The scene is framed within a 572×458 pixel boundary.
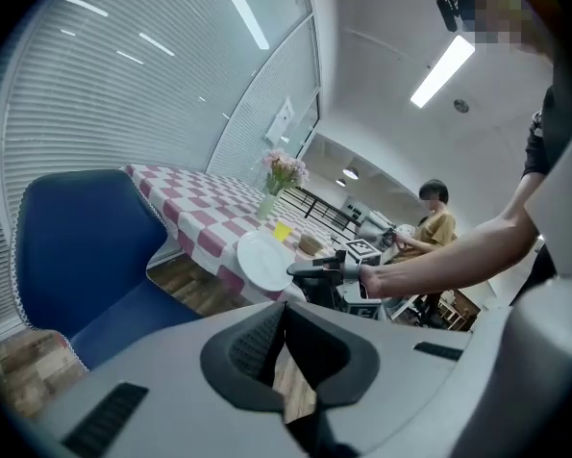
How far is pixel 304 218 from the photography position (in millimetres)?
1323

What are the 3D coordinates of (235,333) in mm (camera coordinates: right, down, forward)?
(-26, 53, 62)

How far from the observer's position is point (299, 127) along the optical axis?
2.105 meters

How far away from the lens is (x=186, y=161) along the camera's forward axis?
2.554ft

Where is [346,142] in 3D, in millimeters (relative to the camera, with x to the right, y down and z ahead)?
(1298, -1863, 2729)

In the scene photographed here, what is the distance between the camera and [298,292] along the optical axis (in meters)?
0.357

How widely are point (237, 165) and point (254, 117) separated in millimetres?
465

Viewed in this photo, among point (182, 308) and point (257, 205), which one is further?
point (257, 205)

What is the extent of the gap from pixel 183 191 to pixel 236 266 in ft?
1.324

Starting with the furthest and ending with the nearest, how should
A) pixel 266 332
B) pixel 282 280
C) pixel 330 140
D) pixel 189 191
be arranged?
pixel 330 140 → pixel 189 191 → pixel 282 280 → pixel 266 332

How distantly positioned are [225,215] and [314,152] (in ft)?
14.374

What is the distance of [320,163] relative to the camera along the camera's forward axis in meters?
4.182

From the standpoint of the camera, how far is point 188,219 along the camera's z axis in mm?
374

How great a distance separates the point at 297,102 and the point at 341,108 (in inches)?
74.00

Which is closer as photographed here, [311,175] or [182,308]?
[182,308]

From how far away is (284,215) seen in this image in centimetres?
103.4

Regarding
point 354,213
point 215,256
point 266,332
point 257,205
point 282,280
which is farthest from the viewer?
point 354,213

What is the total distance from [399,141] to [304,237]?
356.3 cm

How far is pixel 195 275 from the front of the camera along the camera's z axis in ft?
3.642

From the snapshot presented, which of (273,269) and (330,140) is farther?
(330,140)

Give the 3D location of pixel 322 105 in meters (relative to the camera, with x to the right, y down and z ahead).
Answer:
(0.657, -2.260, 2.135)

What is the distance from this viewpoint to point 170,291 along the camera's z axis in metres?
0.853

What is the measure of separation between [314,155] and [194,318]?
4.675 meters
